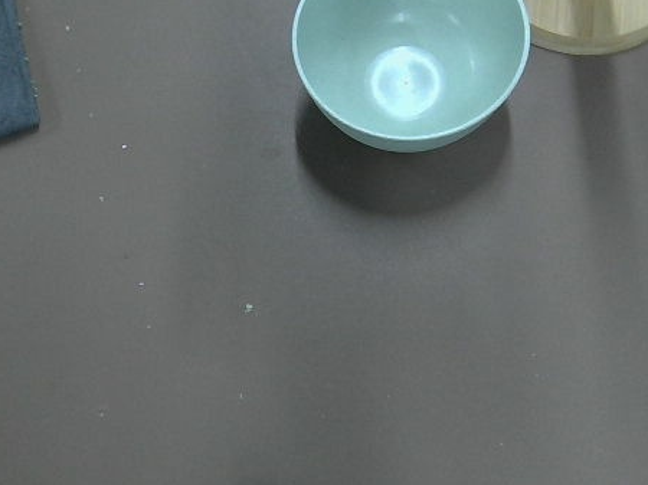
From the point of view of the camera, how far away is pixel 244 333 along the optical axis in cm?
39.8

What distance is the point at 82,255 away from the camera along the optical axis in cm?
42.2

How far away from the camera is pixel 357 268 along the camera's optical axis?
40.5 cm

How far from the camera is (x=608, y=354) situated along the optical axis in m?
0.38

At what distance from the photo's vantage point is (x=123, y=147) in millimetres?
442

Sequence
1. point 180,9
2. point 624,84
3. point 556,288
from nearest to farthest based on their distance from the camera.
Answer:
point 556,288 → point 624,84 → point 180,9

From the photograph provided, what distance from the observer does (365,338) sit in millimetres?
391

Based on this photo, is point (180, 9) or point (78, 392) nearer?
point (78, 392)

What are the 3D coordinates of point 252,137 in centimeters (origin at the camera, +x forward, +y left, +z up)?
(43.7, 4.6, 6.8)

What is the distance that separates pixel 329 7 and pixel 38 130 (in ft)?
0.68

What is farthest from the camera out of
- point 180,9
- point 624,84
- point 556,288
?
point 180,9

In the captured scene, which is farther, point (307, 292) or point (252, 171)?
point (252, 171)

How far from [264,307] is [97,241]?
0.383 ft

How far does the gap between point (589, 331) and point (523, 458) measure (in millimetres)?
83

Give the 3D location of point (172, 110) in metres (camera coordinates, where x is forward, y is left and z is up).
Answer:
(0.447, 0.100, 0.087)

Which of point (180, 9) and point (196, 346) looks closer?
point (196, 346)

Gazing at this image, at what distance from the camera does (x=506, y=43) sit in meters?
0.40

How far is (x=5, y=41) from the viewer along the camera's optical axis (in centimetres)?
46.1

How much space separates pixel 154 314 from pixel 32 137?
0.497 ft

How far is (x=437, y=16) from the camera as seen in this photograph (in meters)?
0.43

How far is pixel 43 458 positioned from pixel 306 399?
0.16 m

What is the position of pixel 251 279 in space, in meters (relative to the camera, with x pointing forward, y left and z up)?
(0.408, 0.045, -0.023)

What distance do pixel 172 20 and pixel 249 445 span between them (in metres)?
0.29
